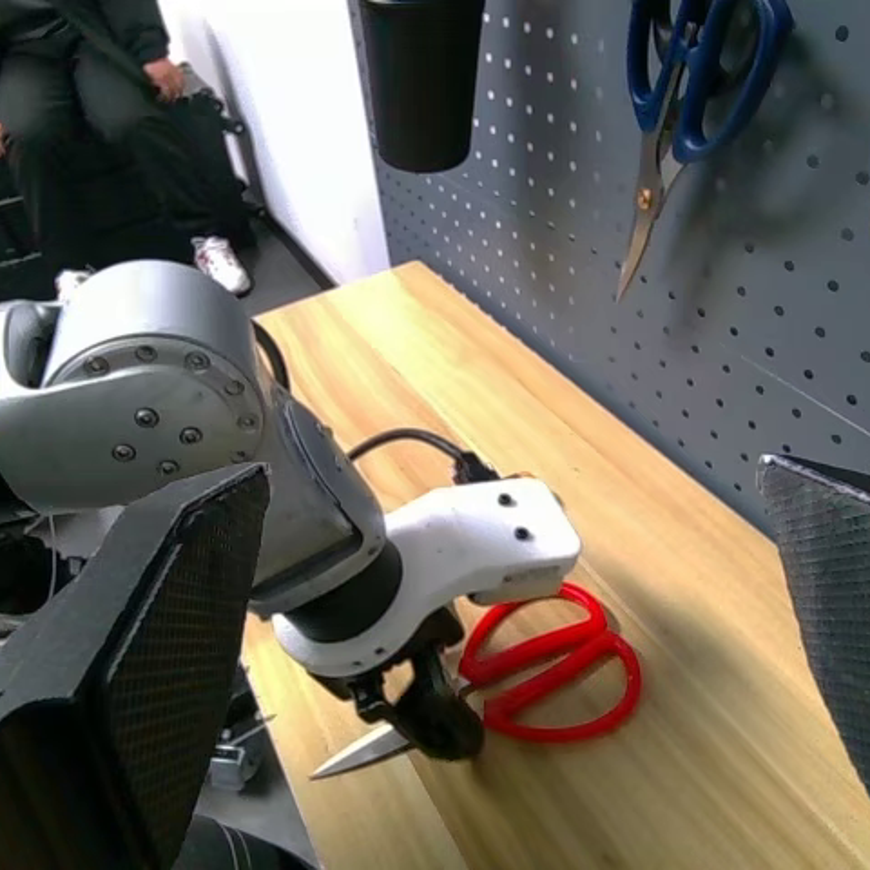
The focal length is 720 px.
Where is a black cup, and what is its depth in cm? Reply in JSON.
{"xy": [419, 40], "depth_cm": 39.7}
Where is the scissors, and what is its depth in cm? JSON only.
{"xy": [669, 116], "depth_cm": 32.3}
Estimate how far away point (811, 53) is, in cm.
28.6
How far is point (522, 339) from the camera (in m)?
0.627
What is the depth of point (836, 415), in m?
0.356
